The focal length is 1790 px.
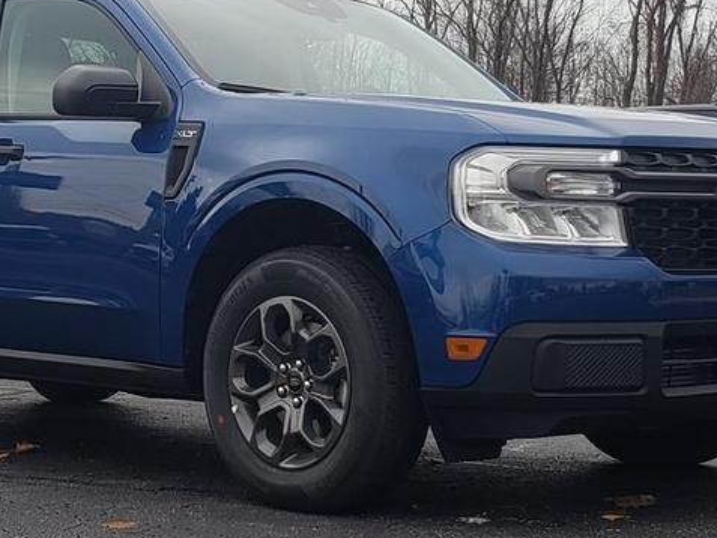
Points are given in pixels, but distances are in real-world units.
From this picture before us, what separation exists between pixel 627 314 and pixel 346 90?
154cm

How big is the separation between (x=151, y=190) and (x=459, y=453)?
141 cm

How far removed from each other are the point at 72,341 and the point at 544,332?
1.90 meters

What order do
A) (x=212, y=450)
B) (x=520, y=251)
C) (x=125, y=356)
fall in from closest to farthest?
(x=520, y=251)
(x=125, y=356)
(x=212, y=450)

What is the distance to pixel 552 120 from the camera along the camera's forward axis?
557 cm

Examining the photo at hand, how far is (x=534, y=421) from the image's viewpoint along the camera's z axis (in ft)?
17.7

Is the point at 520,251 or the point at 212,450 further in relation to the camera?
the point at 212,450

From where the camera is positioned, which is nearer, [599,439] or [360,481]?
[360,481]

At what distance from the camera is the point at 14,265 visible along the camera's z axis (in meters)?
6.48

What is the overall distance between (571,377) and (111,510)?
160 centimetres

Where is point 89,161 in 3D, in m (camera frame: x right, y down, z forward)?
(-0.95, -0.38, 6.25)

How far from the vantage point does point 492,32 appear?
2432 inches

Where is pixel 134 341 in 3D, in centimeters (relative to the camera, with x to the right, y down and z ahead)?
(-78, 25, 619)

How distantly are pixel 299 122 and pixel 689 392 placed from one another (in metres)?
1.48

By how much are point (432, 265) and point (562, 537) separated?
0.91 m

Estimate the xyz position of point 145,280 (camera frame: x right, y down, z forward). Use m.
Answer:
(-0.73, 0.04, 6.11)

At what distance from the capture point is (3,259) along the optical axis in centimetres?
652

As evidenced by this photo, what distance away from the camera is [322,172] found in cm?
563

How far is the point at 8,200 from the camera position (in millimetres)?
6487

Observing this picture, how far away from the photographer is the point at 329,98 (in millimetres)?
5870

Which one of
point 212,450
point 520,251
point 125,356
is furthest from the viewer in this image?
point 212,450

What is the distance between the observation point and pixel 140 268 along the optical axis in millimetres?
6116
